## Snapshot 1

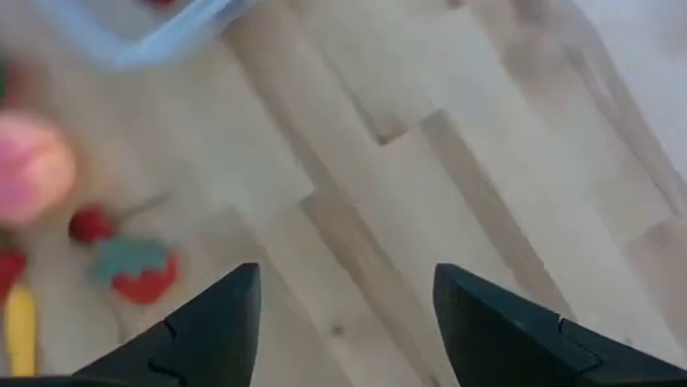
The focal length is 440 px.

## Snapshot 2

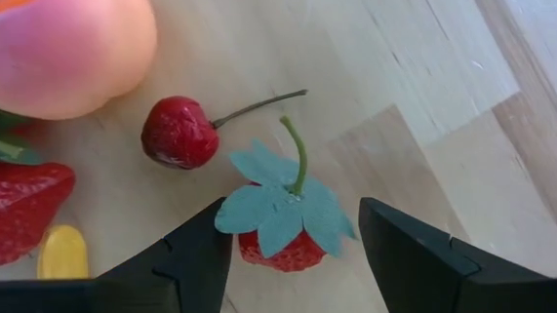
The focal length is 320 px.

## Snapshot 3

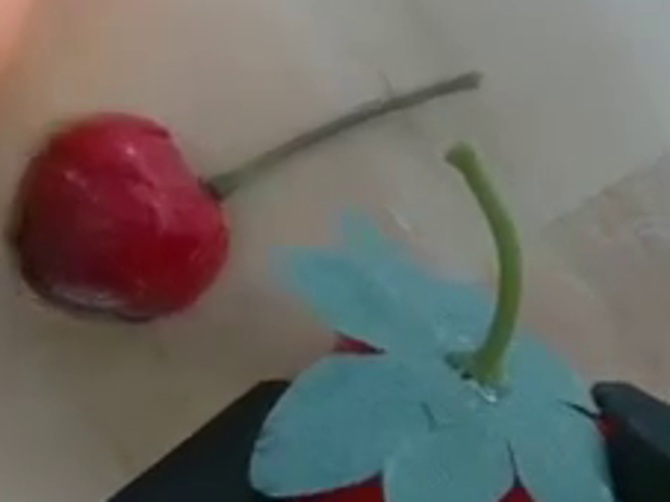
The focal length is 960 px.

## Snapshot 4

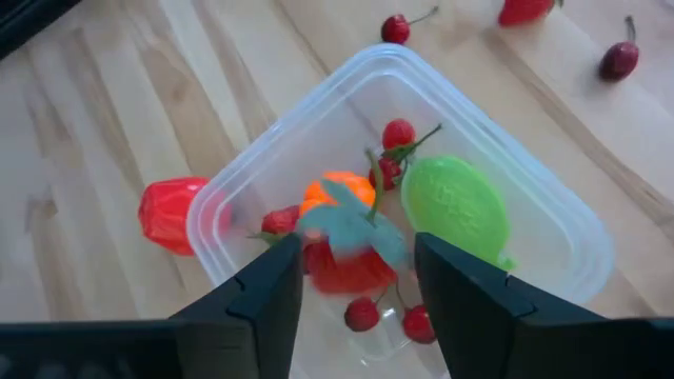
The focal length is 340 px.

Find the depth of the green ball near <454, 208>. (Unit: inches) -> about 7.4 in
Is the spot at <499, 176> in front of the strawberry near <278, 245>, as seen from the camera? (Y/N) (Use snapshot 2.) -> N
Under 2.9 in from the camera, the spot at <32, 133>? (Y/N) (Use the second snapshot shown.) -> N
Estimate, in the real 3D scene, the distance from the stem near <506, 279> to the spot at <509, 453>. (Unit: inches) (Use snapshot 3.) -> about 0.9 in
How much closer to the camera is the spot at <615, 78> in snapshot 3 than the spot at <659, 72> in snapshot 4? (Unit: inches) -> 4.3 in
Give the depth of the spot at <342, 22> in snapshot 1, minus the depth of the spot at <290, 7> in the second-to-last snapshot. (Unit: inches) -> 5.5 in
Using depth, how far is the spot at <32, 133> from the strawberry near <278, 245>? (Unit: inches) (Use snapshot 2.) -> about 3.7 in
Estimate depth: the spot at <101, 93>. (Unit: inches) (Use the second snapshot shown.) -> about 3.4 in
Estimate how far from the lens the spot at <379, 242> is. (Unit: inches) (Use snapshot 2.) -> about 3.6 in
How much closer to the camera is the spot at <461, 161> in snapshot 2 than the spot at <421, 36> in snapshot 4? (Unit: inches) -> 6.0 in
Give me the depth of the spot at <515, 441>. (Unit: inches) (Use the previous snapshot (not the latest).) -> about 3.9 in
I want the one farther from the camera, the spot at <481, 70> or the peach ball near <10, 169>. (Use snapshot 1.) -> the spot at <481, 70>
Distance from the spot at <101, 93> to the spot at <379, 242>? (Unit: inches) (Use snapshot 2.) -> about 3.5 in
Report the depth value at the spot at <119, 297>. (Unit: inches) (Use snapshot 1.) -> about 9.3 in
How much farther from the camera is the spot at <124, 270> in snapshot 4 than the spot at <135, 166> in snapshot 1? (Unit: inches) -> 1.8 in
